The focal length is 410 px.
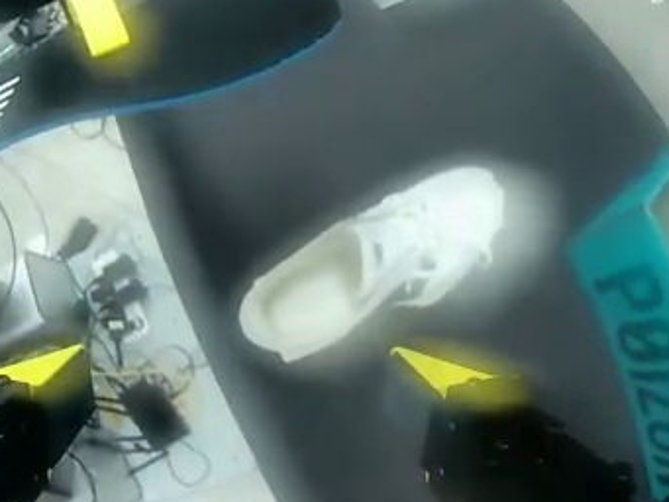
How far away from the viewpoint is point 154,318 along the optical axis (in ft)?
3.471

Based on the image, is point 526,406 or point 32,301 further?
point 32,301

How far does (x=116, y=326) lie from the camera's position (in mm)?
972

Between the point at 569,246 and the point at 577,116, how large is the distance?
179 millimetres

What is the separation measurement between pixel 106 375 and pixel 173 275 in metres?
0.796

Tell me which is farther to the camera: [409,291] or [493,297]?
[493,297]

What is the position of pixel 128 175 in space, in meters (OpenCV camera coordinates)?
(-0.701, -0.254, 1.277)

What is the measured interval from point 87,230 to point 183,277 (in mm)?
1036

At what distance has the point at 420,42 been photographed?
491 millimetres

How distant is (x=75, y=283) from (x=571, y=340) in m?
1.238

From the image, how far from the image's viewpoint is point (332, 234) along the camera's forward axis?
33.5 cm

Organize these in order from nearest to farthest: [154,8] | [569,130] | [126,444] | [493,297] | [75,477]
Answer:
[154,8] → [493,297] → [569,130] → [75,477] → [126,444]

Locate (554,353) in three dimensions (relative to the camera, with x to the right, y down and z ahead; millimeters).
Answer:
(252, 119, 411)

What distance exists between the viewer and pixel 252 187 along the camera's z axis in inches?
17.88

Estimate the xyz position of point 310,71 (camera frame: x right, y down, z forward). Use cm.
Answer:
(-2.4, -22.3, 48.4)

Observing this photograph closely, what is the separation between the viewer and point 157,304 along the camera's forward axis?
106.6cm

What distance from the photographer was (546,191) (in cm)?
44.7

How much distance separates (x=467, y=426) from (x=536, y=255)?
41.5cm

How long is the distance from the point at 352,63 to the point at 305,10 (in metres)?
0.308

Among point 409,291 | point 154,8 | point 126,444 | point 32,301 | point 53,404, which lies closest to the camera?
point 53,404

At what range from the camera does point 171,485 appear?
3.189ft

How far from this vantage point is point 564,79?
479mm

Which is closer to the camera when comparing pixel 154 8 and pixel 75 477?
pixel 154 8
